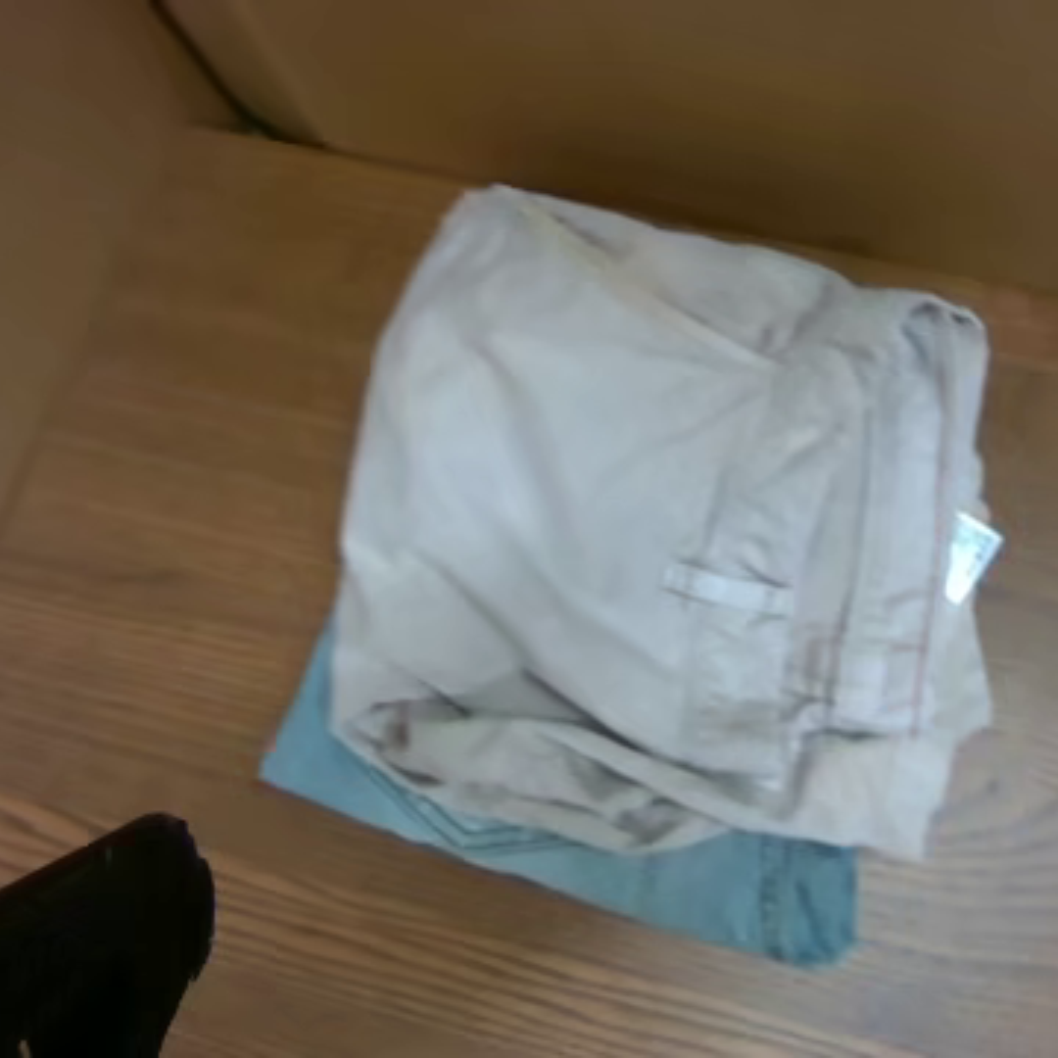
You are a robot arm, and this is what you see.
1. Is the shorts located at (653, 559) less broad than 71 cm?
yes
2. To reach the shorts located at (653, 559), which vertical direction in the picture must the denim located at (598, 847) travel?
up
